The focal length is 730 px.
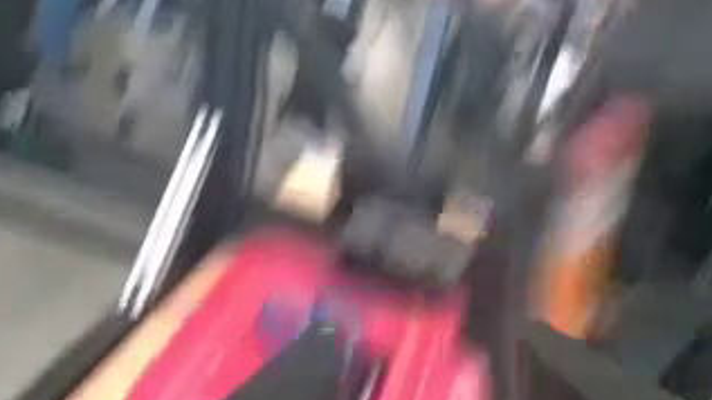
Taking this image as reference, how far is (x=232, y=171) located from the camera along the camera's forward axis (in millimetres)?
595

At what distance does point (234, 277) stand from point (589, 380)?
1.631 ft

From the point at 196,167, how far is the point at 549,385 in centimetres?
50.1

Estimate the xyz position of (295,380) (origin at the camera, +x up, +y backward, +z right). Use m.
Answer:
(-0.021, -0.083, -0.007)

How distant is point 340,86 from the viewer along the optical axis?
0.552 metres

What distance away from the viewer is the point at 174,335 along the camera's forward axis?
508mm

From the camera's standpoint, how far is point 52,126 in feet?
2.279

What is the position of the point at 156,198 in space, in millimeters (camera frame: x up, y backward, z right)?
(0, -638, -173)

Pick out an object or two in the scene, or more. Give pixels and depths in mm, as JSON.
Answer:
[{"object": "red case", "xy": [207, 358], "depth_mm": 491}]

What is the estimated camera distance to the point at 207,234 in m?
0.591

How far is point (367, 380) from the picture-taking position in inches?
19.34

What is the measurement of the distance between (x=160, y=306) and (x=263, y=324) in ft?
0.263

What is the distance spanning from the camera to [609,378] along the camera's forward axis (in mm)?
82

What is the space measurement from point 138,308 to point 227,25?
0.707ft

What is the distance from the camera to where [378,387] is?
488mm
